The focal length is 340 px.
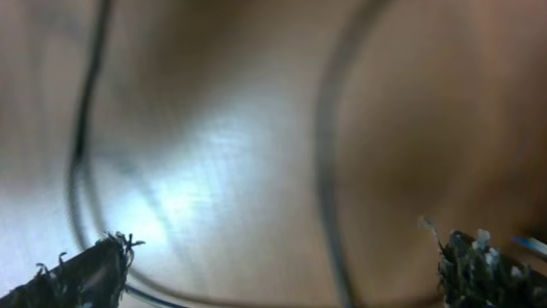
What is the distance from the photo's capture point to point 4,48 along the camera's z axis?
0.700 ft

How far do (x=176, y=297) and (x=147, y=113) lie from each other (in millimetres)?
115

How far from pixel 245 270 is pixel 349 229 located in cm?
6.6

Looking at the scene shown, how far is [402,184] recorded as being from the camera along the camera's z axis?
0.178 metres

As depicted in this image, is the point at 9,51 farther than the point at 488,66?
Yes

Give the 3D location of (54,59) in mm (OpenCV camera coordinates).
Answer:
(-137, -59, 208)

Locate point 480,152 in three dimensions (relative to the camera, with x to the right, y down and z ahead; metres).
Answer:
(0.105, -0.001, 0.169)

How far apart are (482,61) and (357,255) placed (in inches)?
4.65

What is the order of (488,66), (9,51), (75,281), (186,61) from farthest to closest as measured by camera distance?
(9,51) > (186,61) > (488,66) > (75,281)

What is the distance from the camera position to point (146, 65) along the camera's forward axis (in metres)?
0.197

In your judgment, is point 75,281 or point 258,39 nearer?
point 75,281

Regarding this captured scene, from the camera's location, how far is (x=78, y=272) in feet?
0.270

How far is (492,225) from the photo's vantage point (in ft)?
0.566

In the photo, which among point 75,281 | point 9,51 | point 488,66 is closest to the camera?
point 75,281

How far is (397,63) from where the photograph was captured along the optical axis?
0.563 feet

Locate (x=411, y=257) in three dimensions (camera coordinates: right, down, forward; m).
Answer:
(0.074, 0.056, 0.182)

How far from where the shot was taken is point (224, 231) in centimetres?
20.0

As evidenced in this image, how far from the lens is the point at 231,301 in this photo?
0.204m

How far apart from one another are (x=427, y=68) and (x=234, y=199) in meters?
0.125

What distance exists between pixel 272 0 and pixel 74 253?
0.202 metres

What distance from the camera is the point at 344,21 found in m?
0.174

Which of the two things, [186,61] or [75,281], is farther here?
[186,61]

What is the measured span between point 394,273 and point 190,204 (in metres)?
0.122
